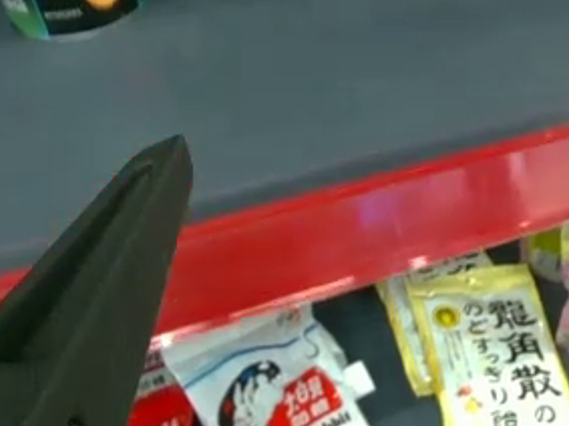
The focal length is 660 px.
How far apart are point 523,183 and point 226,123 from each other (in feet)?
0.390

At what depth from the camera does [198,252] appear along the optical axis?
233mm

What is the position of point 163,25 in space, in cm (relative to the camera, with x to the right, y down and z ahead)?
(-5.7, -9.1, 33.1)

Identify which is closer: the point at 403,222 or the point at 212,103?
the point at 403,222

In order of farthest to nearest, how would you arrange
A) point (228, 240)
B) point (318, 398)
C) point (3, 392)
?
point (318, 398)
point (228, 240)
point (3, 392)

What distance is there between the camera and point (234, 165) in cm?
24.7

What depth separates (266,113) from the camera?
0.268 m

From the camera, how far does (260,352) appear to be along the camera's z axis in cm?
61.6

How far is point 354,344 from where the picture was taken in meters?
0.660

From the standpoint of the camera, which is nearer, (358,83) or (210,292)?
(210,292)

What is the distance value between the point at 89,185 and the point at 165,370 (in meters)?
0.415

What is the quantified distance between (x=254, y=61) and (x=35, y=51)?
10.5 centimetres

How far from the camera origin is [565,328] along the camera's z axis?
0.607 meters

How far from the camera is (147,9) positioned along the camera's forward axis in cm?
34.4

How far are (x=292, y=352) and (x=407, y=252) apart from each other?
15.07 inches

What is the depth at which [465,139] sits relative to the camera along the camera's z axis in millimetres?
241

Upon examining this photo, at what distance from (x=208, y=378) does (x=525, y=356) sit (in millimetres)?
292

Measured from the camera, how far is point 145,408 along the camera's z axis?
0.606 metres

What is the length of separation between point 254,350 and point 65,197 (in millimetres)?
396

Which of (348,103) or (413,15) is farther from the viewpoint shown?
(413,15)

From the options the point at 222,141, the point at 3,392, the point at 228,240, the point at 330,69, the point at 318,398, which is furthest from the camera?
the point at 318,398

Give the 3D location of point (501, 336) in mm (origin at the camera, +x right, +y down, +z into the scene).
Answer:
(209, 120, 618)

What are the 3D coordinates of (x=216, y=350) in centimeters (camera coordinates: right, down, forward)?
(-5.9, 12.5, 62.3)
